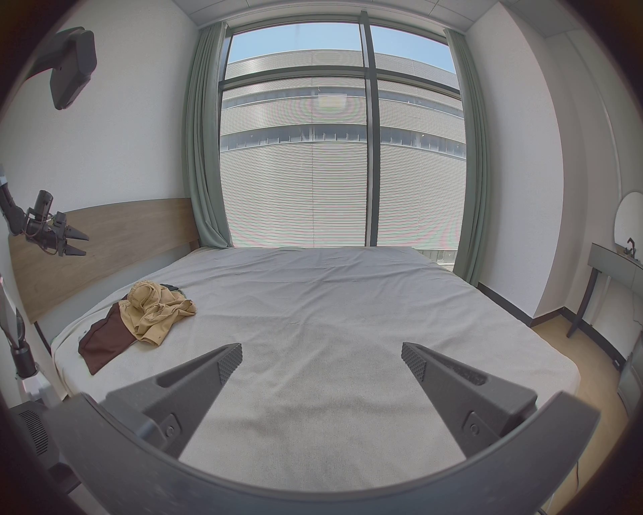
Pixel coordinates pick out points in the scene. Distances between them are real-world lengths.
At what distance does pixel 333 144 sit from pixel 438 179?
1004mm

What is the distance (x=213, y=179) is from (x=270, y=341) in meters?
1.43

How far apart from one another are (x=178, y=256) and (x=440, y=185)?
239.5 centimetres

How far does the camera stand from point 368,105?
3.899 feet

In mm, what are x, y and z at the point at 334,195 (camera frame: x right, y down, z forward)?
(118, -552, 1487)

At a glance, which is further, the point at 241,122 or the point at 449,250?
the point at 449,250

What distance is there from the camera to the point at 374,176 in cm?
131.9

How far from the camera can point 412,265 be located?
1024 mm

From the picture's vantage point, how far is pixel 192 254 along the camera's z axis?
1.22 metres

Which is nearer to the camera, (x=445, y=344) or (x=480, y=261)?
(x=445, y=344)

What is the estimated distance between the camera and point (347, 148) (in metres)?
1.37

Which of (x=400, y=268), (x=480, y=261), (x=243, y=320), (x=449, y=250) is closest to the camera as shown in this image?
(x=243, y=320)

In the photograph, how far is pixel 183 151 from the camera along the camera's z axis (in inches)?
46.28

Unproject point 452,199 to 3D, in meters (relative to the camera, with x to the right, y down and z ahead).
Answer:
(1.252, -0.555, 1.361)

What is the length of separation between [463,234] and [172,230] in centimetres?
253.1

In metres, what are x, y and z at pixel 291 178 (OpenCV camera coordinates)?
(-0.260, -0.685, 1.423)

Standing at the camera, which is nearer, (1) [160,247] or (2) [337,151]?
(1) [160,247]

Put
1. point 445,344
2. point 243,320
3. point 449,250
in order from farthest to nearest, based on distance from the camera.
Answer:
point 449,250 → point 243,320 → point 445,344

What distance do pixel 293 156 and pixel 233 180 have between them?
575 millimetres

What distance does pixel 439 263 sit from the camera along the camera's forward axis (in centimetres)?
155.0

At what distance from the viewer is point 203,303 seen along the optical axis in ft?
2.02

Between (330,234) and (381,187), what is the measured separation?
60.3 cm

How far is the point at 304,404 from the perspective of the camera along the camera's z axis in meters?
0.28
